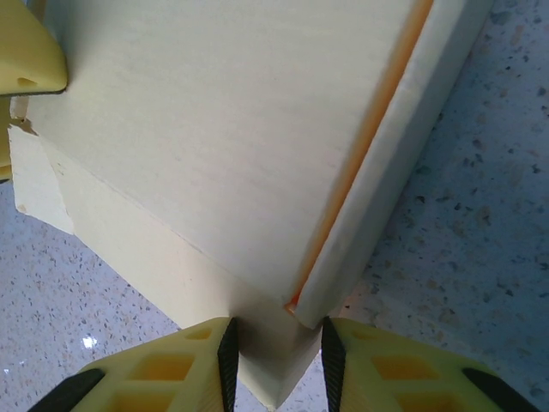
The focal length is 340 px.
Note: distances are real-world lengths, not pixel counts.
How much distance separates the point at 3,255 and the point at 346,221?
277 millimetres

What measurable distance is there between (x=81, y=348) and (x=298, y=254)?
17.8cm

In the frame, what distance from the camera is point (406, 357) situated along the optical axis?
69 millimetres

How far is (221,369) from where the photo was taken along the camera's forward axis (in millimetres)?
71

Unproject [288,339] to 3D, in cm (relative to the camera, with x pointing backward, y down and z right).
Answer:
(-8.1, 3.1, 0.3)

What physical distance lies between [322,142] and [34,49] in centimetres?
10.6

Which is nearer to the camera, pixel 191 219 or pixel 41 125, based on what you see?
pixel 191 219

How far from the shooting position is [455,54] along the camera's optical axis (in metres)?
0.07

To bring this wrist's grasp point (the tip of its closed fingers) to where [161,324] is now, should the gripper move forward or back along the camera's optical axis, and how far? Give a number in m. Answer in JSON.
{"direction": "forward", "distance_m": 0.063}

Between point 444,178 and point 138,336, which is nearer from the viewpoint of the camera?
point 444,178

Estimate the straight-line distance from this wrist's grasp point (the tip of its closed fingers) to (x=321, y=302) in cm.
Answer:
2.3

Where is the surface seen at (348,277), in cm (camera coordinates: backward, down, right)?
(-8.9, 1.8, 1.9)

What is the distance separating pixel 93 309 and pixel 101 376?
143 millimetres

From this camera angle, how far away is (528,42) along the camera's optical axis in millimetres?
84

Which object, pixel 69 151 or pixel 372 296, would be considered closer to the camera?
pixel 372 296

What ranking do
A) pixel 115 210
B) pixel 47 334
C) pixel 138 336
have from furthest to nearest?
pixel 47 334
pixel 138 336
pixel 115 210

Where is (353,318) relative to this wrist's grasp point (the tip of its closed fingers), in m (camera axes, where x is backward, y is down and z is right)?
(-0.015, 0.001, 0.024)

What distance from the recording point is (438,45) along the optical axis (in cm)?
6.4

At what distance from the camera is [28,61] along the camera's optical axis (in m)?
0.11

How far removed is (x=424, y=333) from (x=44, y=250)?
223 millimetres

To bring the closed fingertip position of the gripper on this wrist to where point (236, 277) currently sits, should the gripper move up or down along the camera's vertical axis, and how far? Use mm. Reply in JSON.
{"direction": "up", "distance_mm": 17}

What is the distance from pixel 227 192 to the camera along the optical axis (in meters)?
0.09

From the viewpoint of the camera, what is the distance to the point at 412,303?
0.325 feet

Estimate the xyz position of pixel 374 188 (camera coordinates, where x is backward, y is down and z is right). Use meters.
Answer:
(-0.070, -0.004, 0.020)

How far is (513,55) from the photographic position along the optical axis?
8.6 centimetres

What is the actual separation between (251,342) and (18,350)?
231 mm

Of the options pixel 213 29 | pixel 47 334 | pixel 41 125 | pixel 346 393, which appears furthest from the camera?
pixel 47 334
